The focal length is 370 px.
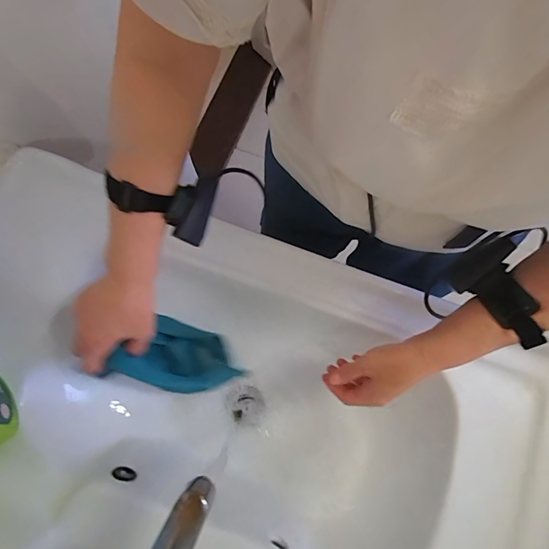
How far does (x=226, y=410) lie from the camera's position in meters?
0.58

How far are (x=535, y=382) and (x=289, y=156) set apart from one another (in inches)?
16.07

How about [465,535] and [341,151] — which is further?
[465,535]

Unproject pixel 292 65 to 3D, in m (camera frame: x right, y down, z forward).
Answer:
(0.017, -0.196, 0.349)

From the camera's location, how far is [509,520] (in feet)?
1.41

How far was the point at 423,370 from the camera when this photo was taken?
384mm

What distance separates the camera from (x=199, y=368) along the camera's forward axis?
0.53m

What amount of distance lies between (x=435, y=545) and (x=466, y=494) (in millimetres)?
70

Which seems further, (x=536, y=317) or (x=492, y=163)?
(x=536, y=317)

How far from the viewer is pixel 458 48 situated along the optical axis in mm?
170

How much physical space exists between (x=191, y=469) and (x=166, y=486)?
1.63 inches

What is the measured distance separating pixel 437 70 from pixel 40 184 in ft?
1.59

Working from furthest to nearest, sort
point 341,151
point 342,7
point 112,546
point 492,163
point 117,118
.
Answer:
point 112,546, point 117,118, point 341,151, point 492,163, point 342,7

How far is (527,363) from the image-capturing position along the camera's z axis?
1.525 feet

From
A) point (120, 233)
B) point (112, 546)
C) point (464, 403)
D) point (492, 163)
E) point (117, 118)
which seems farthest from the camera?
point (464, 403)

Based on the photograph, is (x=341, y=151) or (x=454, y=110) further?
(x=341, y=151)

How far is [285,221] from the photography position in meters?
0.56

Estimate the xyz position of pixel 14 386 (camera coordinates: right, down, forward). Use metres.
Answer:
(-0.336, 0.145, 0.480)

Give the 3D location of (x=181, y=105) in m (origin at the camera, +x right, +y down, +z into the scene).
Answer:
(-0.080, -0.146, 0.322)

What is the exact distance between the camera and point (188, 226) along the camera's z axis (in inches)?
14.73

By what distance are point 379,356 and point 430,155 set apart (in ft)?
0.79

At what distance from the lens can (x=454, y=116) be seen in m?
0.20

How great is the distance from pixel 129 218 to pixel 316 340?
0.32 m
